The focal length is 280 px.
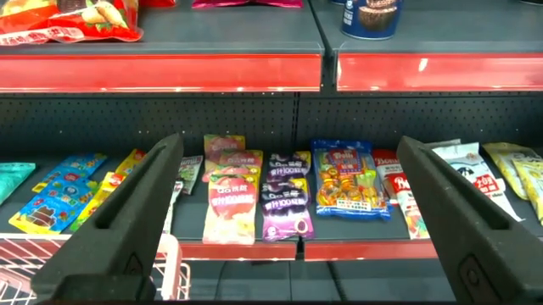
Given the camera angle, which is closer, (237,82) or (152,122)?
(237,82)

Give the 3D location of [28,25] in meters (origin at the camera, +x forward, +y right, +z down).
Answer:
(0.297, -0.257, -0.145)

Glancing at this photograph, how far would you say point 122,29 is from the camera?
30.3 centimetres

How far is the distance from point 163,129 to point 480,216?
0.73 meters

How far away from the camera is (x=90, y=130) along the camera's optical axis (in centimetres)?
72.6

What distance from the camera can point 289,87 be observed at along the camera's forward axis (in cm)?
30.2

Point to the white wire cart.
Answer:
(21, 254)

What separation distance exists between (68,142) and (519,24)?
97.0cm

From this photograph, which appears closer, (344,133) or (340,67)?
(340,67)

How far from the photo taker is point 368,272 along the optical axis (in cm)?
90.5

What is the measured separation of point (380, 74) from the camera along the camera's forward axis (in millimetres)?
297

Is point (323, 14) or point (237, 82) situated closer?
point (237, 82)

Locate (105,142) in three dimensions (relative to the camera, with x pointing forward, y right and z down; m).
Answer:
(0.751, -0.440, -0.045)

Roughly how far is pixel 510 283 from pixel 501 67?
12.93 inches

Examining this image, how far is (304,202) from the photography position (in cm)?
62.1

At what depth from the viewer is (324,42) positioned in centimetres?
32.7

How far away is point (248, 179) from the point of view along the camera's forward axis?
64.3cm

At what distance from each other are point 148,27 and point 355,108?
0.50 meters
